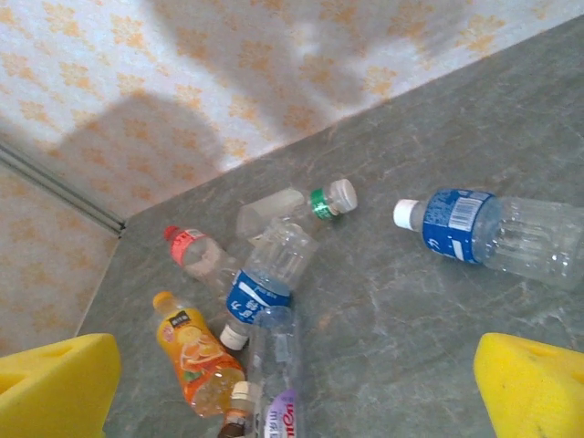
Q: Slicing the image top to bottom at a point between the red-capped bottle at [195, 250] and the blue-labelled bottle at [484, 228], would the red-capped bottle at [195, 250] be in the left or right half?
A: left
B: right
A: A: left
Q: Which way should the red-capped bottle at [195, 250] slide to reach the nearer side edge of the photo, left or right?
A: left
B: right
A: A: left
Q: If this were one lens of a stereo pair, which would show the larger disparity between left and right images: the red-capped bottle at [195, 250] or the blue-labelled bottle at [484, 228]?
A: the red-capped bottle
B: the blue-labelled bottle
A: B: the blue-labelled bottle
Q: Someone ordered these by distance from the lens, farthest first: the blue-labelled bottle at [484, 228], then the red-capped bottle at [195, 250]. Is that correct or wrong?
A: correct
B: wrong
A: B: wrong
